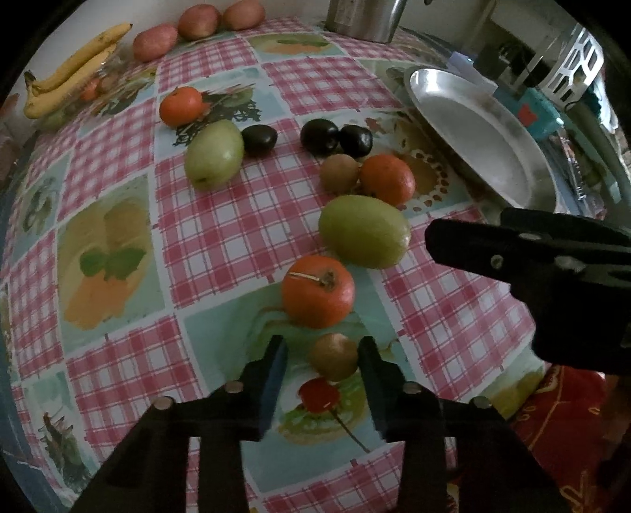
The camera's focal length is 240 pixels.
Depth to pixel (380, 321), please.
about 5.5 inches

Depth to pixel (282, 358), please.
about 4.3 inches

Depth to pixel (228, 225), please.
about 5.6 inches

Depth to pixel (162, 301), please.
about 4.9 inches

Depth to pixel (130, 285), please.
about 4.8 inches

Depth to pixel (454, 329), please.
about 5.6 inches

